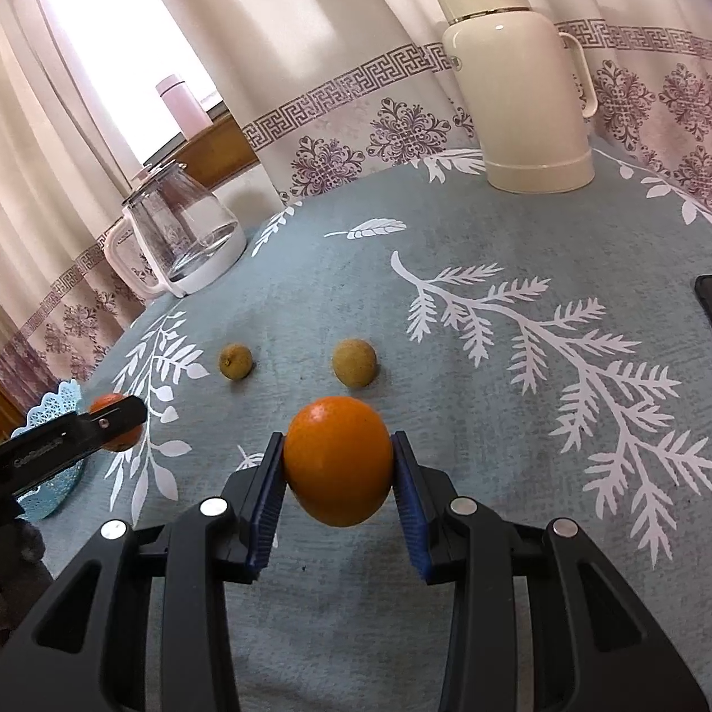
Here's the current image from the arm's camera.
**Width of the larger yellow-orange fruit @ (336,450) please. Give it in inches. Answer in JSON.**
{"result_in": 1.3}

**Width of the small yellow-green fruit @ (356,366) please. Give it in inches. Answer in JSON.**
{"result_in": 1.0}

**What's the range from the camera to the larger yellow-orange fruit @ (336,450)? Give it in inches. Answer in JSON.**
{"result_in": 3.9}

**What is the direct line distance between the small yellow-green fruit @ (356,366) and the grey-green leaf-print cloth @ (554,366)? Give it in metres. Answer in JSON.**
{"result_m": 0.105}

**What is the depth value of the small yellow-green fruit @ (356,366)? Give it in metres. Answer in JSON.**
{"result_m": 0.188}

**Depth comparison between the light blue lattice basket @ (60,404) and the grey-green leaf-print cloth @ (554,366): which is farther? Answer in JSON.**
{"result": "light blue lattice basket"}

